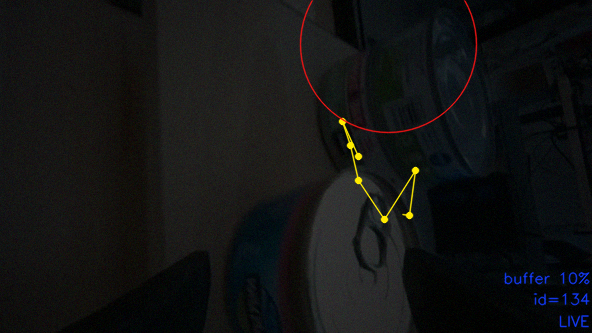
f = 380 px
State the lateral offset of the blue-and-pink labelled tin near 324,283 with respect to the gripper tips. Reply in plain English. Roughly 0.9 centimeters to the right for the blue-and-pink labelled tin near 324,283.
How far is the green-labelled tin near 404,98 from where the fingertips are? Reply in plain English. It measures 10.4 centimeters.
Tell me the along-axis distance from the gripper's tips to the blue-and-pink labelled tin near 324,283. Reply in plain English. 0.8 centimeters forward.
